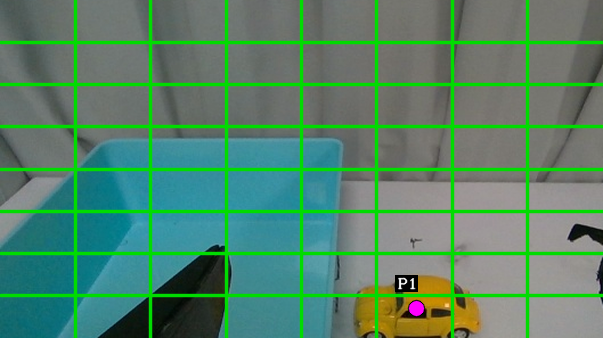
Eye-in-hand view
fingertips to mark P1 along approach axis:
17.5 centimeters.
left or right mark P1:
Right.
